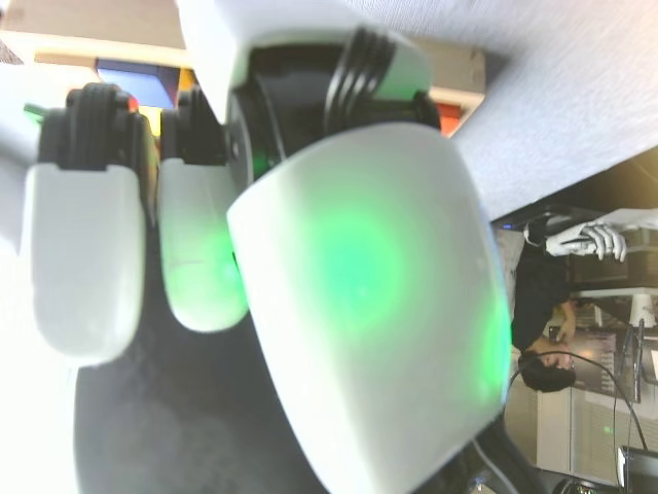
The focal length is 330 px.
the point at [524, 159]-the point at [524, 50] closer to camera: the point at [524, 50]
the point at [622, 203] depth from viewpoint: 90.8 centimetres
excess range of the point at [550, 241] relative to the point at [52, 54]: 101.5 centimetres
Distance (the point at [515, 181], the point at [534, 80]): 17.1 centimetres
distant one of the point at [515, 181], the point at [534, 80]: the point at [515, 181]
straight-line distance the point at [52, 54] to the point at [524, 159]: 34.5 centimetres
